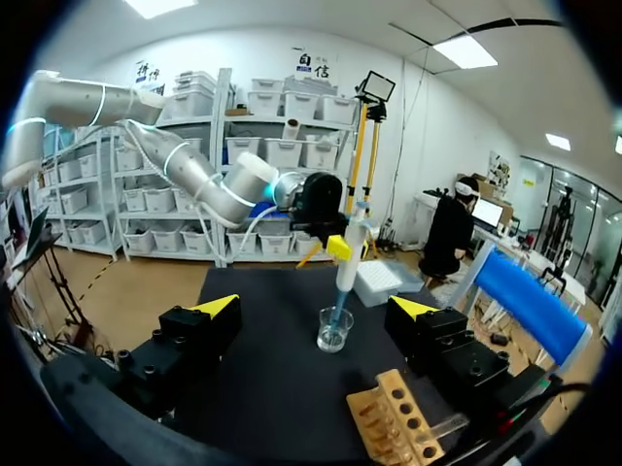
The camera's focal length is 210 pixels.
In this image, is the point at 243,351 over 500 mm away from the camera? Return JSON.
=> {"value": false}
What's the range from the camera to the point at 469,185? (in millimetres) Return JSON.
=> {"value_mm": 1199}
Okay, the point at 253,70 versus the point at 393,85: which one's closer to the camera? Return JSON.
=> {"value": "point at 393,85"}
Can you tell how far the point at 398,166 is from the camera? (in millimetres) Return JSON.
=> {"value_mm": 2417}
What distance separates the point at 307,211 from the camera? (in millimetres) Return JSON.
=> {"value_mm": 363}
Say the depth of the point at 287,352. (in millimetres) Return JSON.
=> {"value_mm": 355}
